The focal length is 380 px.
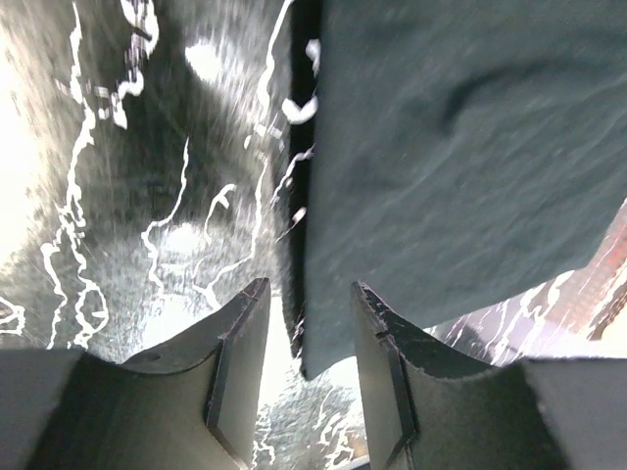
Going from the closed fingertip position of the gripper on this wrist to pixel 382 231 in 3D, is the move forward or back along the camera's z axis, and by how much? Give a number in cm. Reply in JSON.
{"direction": "forward", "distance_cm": 4.7}

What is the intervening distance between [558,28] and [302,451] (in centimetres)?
32.1

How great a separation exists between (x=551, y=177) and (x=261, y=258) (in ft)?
0.60

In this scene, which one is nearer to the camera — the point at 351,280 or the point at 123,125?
the point at 123,125

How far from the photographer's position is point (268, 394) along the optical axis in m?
0.24

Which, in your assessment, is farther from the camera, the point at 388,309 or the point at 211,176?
the point at 211,176

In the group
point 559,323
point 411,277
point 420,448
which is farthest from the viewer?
point 559,323

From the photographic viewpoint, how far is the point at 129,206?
0.466ft

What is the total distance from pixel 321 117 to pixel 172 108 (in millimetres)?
55

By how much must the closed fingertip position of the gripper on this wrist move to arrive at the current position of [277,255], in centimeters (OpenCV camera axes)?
(-1.6, -1.1, 3.7)

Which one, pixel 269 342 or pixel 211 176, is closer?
pixel 211 176

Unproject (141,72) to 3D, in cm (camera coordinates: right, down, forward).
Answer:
(-5.6, -5.3, 12.1)

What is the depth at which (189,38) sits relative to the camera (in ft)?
0.40

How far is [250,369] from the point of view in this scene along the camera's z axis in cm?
10.3

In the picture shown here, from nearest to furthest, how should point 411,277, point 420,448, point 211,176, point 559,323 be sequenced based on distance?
point 420,448 → point 211,176 → point 411,277 → point 559,323

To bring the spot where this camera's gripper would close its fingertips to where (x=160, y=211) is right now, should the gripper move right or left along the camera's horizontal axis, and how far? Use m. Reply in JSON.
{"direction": "left", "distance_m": 0.058}

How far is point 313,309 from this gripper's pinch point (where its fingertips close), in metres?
0.06

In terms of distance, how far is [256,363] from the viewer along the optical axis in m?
0.12

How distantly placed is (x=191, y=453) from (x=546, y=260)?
0.958 feet

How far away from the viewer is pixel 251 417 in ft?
0.35

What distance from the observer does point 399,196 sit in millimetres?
186

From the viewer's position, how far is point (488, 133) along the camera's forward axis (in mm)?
188

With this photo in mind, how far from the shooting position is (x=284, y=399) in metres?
0.25

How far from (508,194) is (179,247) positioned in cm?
18.4

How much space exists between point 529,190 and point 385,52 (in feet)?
0.45

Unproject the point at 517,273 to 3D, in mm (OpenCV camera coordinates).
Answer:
(149, 26, 278)

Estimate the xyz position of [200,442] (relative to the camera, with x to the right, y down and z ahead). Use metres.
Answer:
(-0.020, 0.036, 0.066)
